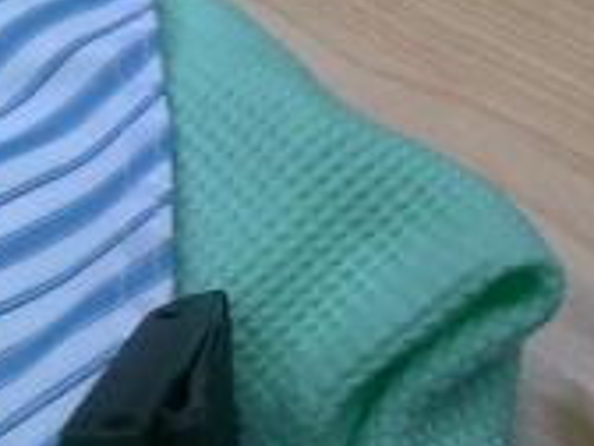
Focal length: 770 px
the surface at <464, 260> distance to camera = 3.8in
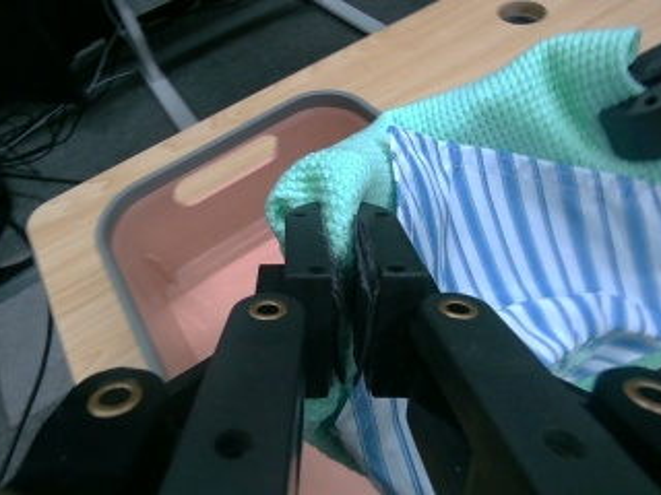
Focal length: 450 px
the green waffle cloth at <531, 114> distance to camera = 5.3in
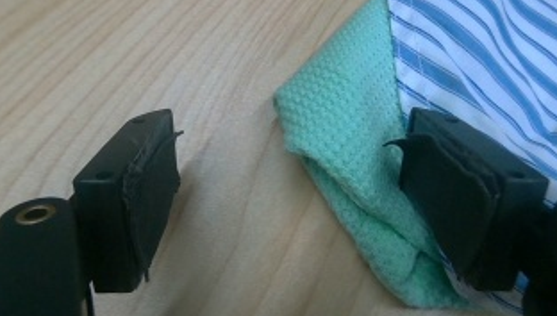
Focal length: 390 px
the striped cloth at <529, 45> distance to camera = 4.4in
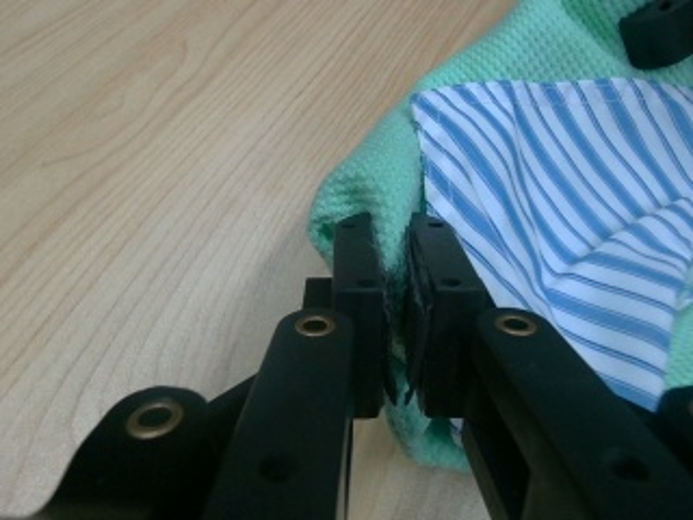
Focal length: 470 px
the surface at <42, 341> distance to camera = 5.6in
